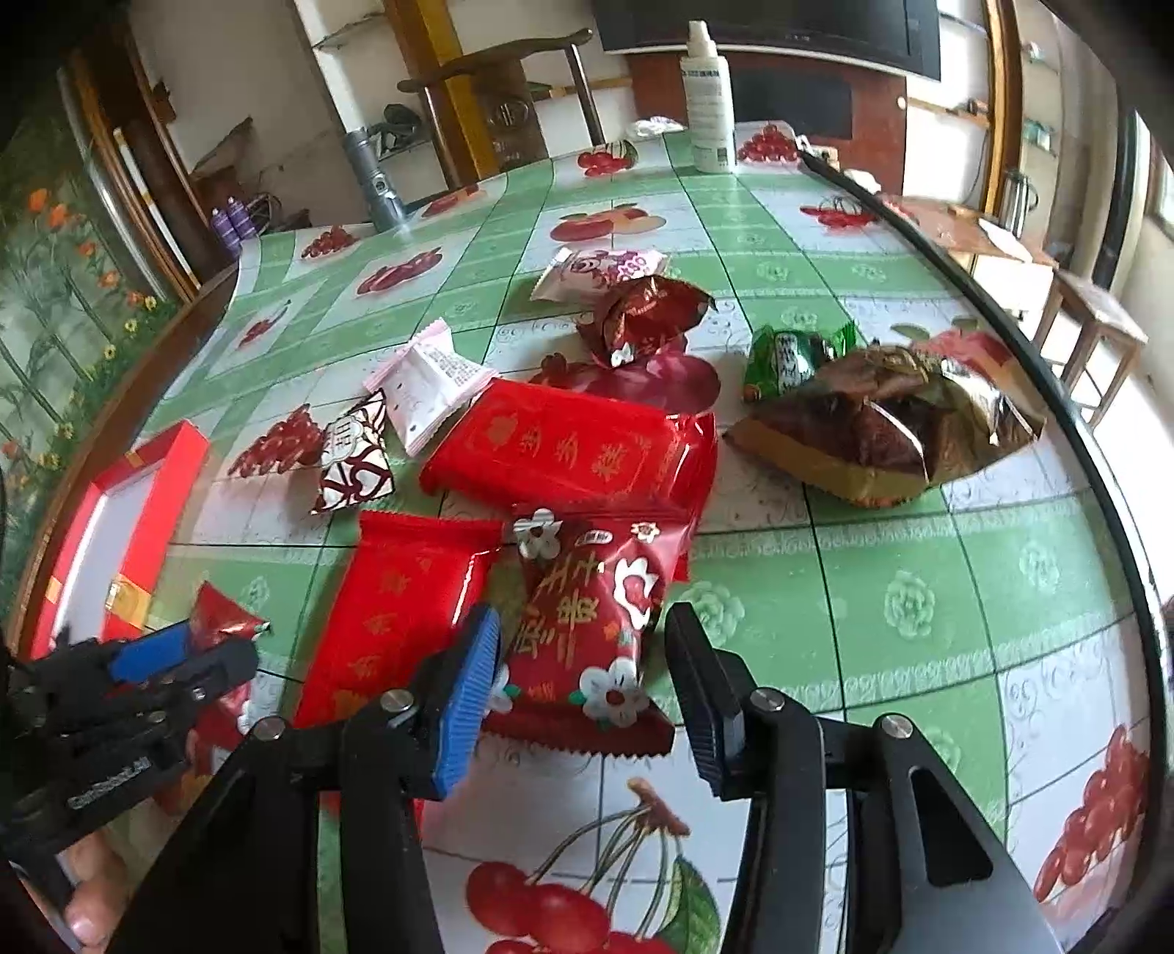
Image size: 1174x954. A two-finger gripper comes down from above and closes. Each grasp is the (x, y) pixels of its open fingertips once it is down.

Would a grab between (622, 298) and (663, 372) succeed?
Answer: Yes

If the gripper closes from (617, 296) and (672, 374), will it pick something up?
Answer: Yes

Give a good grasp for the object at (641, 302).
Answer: [[575, 320], [740, 342]]

